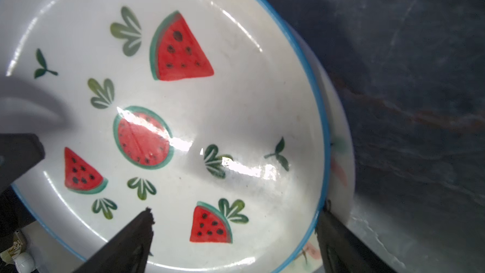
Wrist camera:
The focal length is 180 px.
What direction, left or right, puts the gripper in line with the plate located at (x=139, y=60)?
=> left
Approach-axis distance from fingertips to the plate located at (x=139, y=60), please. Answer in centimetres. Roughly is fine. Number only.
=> 4
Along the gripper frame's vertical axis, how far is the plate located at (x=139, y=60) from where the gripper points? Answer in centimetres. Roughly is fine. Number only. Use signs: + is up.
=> +7
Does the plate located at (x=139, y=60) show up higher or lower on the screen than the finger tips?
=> higher
